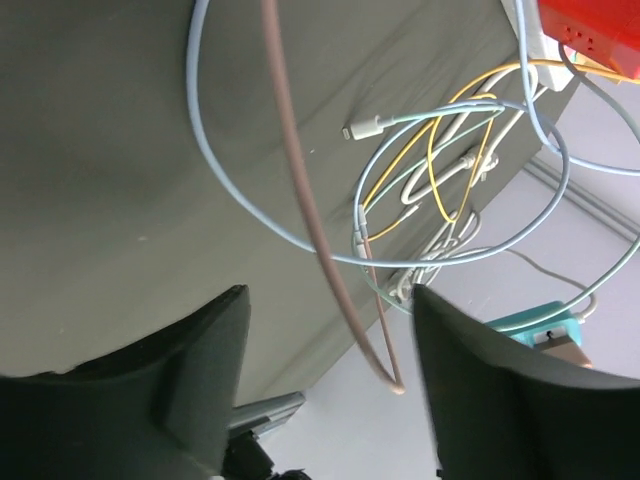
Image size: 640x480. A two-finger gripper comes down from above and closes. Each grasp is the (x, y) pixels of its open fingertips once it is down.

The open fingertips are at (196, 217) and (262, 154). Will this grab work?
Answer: Yes

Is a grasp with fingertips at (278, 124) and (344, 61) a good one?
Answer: No

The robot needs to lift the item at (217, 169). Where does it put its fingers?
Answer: [[188, 207], [260, 154]]

